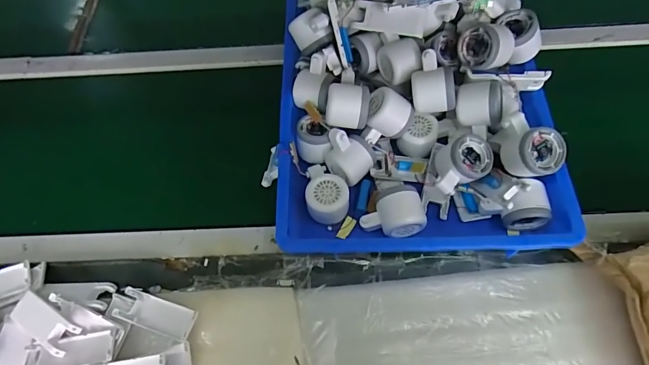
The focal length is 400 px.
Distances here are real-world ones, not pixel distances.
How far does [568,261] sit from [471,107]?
23.2 centimetres

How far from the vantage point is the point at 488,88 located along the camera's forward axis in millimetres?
518

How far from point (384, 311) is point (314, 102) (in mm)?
297

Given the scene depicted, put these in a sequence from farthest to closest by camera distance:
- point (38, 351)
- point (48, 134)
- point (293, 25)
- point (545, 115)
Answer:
point (48, 134), point (293, 25), point (545, 115), point (38, 351)

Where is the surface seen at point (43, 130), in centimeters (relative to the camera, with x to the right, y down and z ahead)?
(-49.2, -9.1, 70.1)

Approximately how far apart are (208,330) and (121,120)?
436mm

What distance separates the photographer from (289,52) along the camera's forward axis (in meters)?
0.62

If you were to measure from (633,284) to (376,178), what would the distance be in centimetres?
32.0

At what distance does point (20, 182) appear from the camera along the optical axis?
68.5 cm

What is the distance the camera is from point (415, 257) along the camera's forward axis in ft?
1.77

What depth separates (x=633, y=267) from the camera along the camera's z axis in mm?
449

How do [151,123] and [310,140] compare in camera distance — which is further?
[151,123]

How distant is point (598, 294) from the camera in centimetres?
47.3

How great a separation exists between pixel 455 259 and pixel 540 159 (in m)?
0.17

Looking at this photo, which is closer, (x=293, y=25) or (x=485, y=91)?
(x=485, y=91)

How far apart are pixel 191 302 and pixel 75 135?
409 mm

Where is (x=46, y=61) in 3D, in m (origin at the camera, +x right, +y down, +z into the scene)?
(-0.515, -0.224, 0.743)

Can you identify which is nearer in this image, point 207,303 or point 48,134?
point 207,303

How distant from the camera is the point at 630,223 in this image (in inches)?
21.04

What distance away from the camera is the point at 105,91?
2.342 ft

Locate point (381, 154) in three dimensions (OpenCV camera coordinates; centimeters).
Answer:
(8.2, -4.0, 57.4)

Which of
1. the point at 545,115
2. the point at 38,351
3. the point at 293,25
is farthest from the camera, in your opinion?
the point at 293,25

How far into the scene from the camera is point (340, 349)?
19.15 inches
